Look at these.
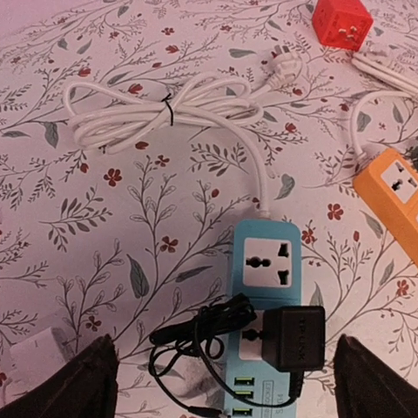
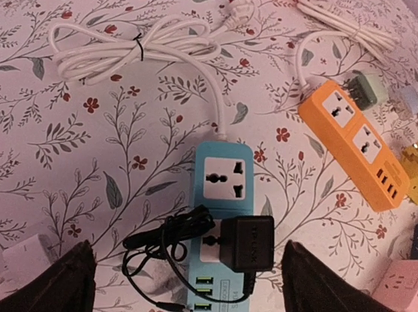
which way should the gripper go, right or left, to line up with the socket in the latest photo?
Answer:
right
